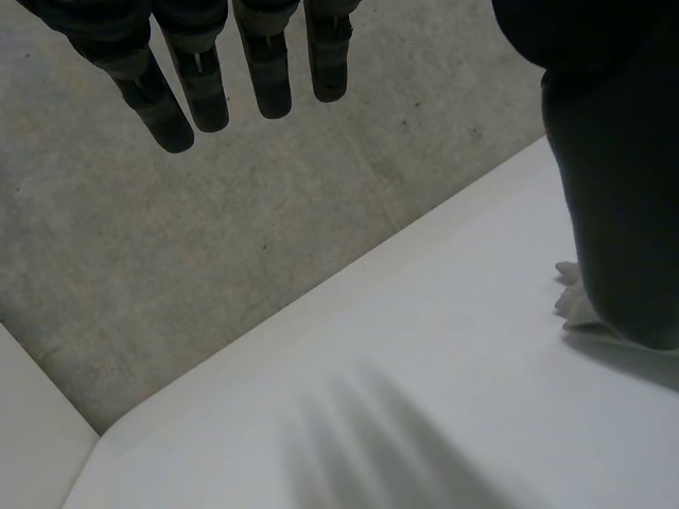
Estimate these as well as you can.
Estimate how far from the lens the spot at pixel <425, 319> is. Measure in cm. 37.9 centimetres
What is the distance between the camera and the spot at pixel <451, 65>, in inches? 28.1 inches
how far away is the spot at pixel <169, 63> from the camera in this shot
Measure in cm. 59.4 centimetres
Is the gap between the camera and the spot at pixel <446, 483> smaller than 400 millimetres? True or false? True
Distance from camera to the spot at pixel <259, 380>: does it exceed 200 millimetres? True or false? True
